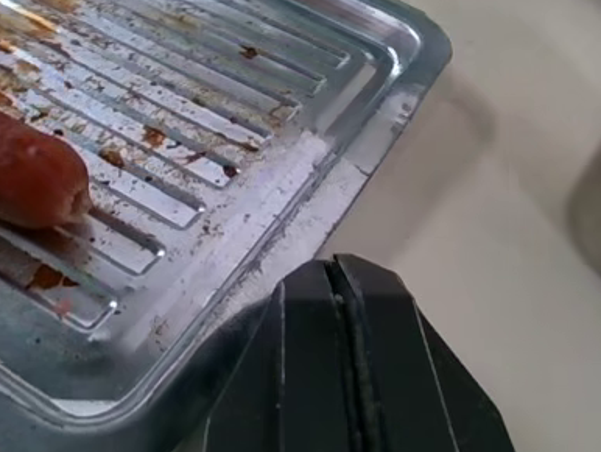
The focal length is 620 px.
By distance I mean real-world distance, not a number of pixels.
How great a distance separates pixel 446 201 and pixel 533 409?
5.6 centimetres

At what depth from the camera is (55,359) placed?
0.10 m

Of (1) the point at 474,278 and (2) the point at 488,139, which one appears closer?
(1) the point at 474,278

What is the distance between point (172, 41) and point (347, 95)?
47 millimetres

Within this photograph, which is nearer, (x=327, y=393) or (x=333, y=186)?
(x=327, y=393)

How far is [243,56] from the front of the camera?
158 mm

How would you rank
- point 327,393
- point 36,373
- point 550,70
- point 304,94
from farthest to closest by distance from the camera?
point 550,70
point 304,94
point 36,373
point 327,393

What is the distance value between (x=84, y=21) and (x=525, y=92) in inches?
5.17

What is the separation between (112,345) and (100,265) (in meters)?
0.02

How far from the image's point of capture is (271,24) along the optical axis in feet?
0.55

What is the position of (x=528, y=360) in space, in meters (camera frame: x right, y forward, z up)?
(0.047, 0.126, -0.028)

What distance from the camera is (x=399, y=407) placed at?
0.204 feet

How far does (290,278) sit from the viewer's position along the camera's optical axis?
9.3 cm

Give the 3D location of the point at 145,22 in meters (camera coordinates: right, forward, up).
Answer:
(-0.040, 0.160, 0.053)

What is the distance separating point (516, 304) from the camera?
135mm

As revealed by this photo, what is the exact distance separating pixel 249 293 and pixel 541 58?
153 millimetres

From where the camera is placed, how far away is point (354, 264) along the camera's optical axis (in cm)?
9.8

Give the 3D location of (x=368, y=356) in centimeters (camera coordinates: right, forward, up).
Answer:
(0.8, 6.9, -1.4)

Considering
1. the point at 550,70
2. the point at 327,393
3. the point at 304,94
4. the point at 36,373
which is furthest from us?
the point at 550,70

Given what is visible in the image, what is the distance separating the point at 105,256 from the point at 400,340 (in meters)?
0.06

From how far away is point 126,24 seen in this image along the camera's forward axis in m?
0.16

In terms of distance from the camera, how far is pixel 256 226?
0.12 meters

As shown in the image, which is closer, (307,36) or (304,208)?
(304,208)
